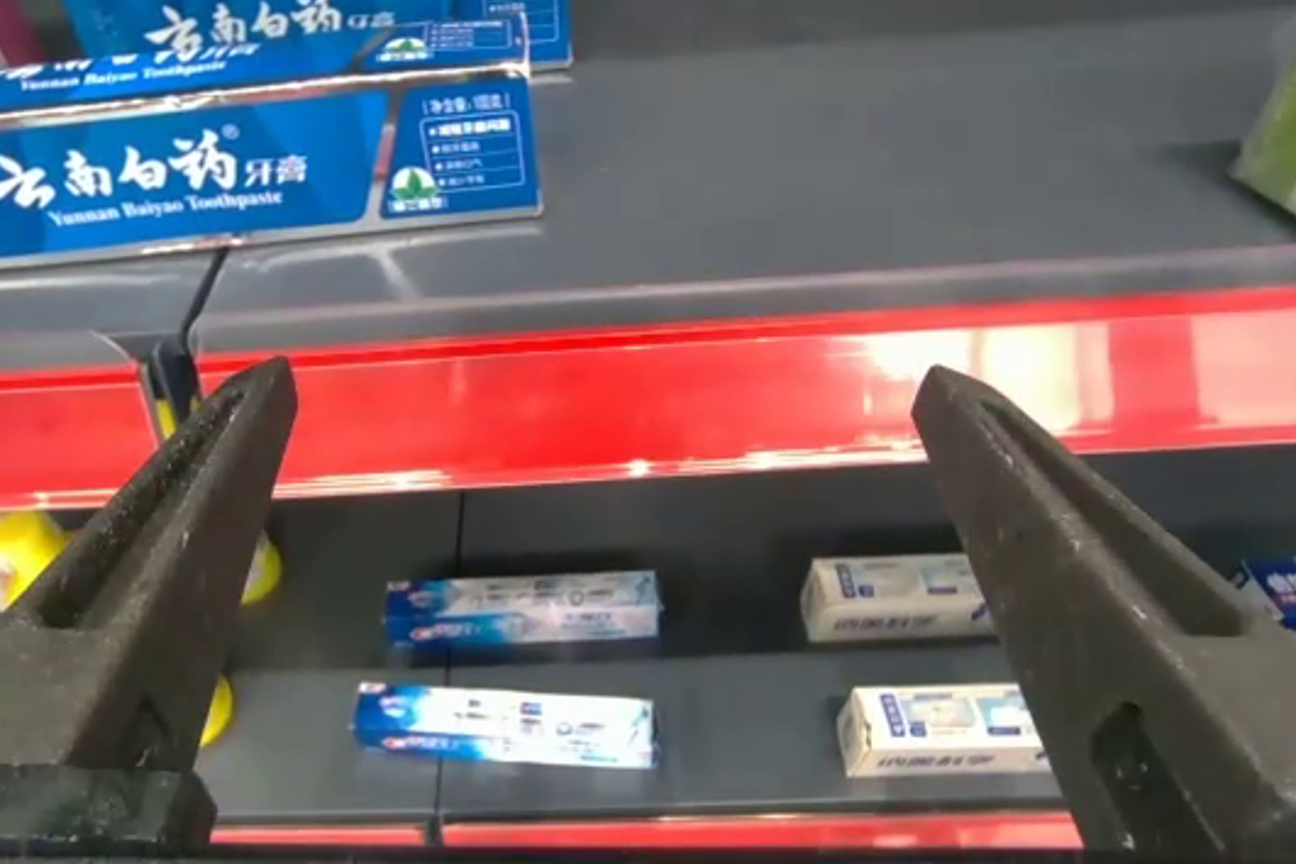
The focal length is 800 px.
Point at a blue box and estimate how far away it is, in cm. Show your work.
Pixel: (567, 606)
Opposite edges: (386, 616), (659, 604)
Apparent size = sqrt((659 - 386)^2 + (616 - 604)^2) = 273 px
Physical size ≈ 20.8 cm
Depth = focal length * physical size / apparent size = 800 * 20.8 / 273 = 61.0 cm
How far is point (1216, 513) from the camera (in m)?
0.618
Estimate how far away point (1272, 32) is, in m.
0.285
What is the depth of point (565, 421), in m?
0.210
